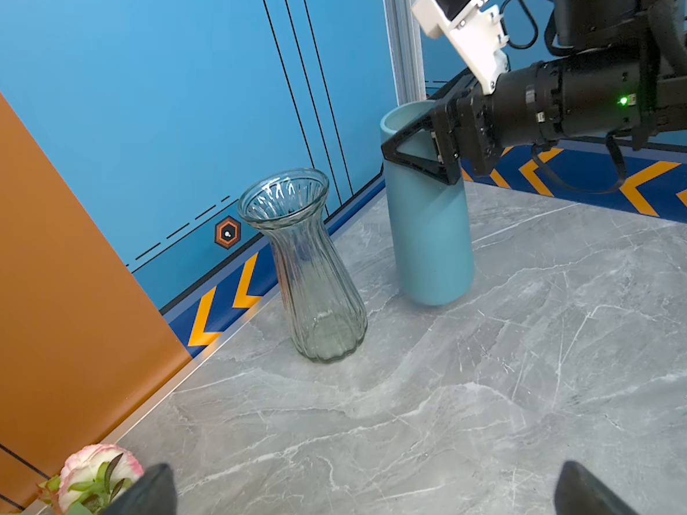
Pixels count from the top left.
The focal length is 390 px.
<question>To close up the packing gap between the gripper and the blue vase seen at [429, 214], which direction should the blue vase seen at [429, 214] be pushed, as seen from the camera, left or right?</question>
<answer>Left</answer>
<question>Which direction, left or right from the camera's perspective, does the pink bloom seen at [80, 468] travel if someone pushes it directly away from the blue vase seen at [429, 214]?</question>
<answer>Left</answer>
<question>Someone who gets it wrong says the pink bloom seen at [80, 468] is on which side of the gripper in the camera view, left or right?</question>
<answer>Right</answer>
